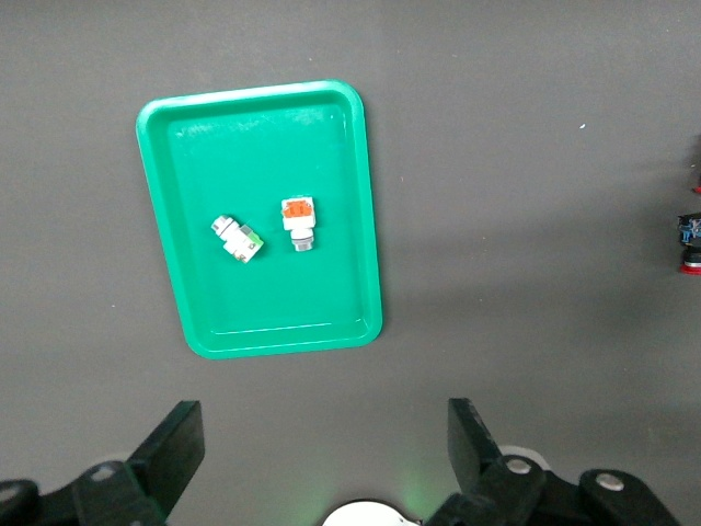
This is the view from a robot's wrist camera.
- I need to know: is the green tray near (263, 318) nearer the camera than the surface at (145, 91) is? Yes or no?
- No.
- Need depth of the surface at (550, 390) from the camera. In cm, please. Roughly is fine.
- Approx. 62 cm.
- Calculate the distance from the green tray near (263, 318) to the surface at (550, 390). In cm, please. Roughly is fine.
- Approx. 43 cm.
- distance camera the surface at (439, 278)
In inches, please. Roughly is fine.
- Approx. 22 in.
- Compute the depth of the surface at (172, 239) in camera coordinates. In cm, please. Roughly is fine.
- Approx. 53 cm.
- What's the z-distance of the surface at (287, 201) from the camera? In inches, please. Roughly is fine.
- Approx. 20 in.
